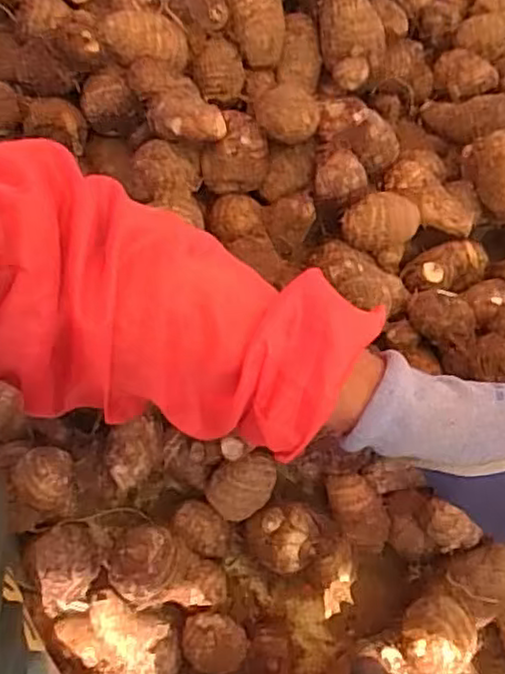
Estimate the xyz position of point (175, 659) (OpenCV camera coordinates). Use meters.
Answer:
(-0.048, 0.204, 0.438)

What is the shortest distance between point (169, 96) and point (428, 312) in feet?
0.812

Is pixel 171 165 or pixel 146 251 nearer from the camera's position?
pixel 146 251

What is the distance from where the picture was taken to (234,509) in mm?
471

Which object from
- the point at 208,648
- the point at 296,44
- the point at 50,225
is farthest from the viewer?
the point at 296,44

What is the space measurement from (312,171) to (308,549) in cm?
28.9

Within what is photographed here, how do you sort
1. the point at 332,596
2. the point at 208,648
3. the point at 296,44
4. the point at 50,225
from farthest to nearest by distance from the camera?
the point at 296,44 > the point at 332,596 > the point at 208,648 > the point at 50,225

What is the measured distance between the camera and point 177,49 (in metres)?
0.532

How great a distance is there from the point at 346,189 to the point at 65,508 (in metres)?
0.310

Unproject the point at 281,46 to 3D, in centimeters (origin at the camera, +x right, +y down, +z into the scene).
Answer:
(2.5, -24.6, 58.5)

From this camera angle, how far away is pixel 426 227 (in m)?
0.576

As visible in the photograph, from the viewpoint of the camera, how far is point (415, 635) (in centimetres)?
42.0

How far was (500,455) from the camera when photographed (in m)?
0.309

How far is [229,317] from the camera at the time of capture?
1.087ft

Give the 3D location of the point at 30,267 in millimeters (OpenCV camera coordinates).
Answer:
(-95, -30, 300)

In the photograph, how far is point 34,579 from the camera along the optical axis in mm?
451

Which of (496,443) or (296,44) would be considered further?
(296,44)

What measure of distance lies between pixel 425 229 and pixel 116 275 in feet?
1.095

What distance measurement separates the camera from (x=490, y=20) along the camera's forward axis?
0.648 meters

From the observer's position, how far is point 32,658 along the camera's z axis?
13.78 inches

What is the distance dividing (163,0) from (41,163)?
0.326 m

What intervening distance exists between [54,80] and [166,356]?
0.295 meters

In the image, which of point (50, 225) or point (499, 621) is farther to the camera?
point (499, 621)
